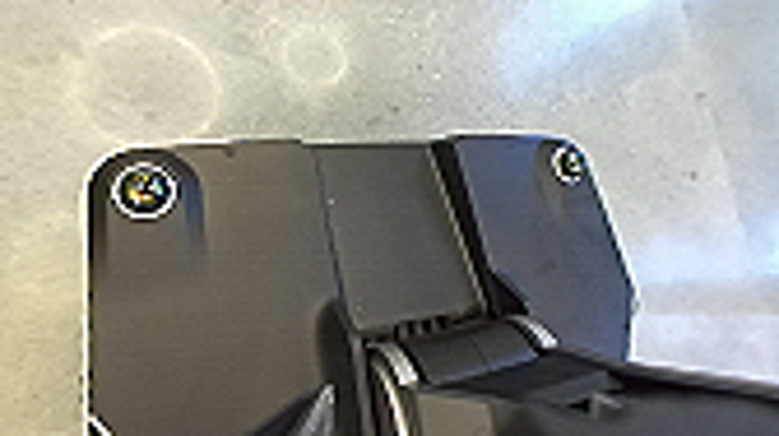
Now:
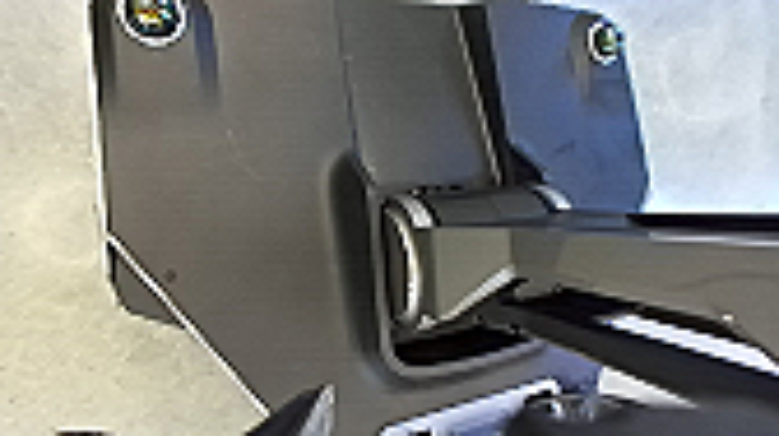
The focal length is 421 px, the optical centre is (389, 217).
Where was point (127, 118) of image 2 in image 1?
[116, 291]
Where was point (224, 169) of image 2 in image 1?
[211, 331]
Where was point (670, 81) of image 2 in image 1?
[640, 173]
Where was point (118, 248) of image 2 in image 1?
[100, 429]
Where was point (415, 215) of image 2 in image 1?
[398, 367]
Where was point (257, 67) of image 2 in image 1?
[243, 226]
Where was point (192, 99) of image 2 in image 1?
[180, 265]
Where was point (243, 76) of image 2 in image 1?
[230, 237]
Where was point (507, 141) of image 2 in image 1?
[489, 269]
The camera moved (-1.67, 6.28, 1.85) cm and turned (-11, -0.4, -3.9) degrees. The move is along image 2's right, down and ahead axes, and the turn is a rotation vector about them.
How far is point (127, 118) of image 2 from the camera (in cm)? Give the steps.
Same point in image 1: (116, 291)
Lens distortion: small
Corrected for the turn = (116, 291) rotated by (11, 0.4, 3.9) degrees = (121, 191)
Disparity in y = 191 − 118 = 73 px
Pixels from centre = 191 − 217 = -26 px
Depth = (focal length × move down − pixels from centre × move ahead) ÷ disparity = (421 × 6.28 − (-26) × 1.85) ÷ 73 = (2643.88 − (-48.1)) ÷ 73 = 2691.98 ÷ 73 = 36.9 cm
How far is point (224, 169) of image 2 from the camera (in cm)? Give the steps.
Same point in image 1: (211, 331)
Lens distortion: small
Corrected for the turn = (211, 331) rotated by (11, 0.4, 3.9) degrees = (215, 236)
Disparity in y = 236 − 169 = 67 px
Pixels from centre = 236 − 217 = 19 px
Depth = (focal length × move down − pixels from centre × move ahead) ÷ disparity = (421 × 6.28 − 19 × 1.85) ÷ 67 = (2643.88 − 35.15) ÷ 67 = 2608.73 ÷ 67 = 38.9 cm
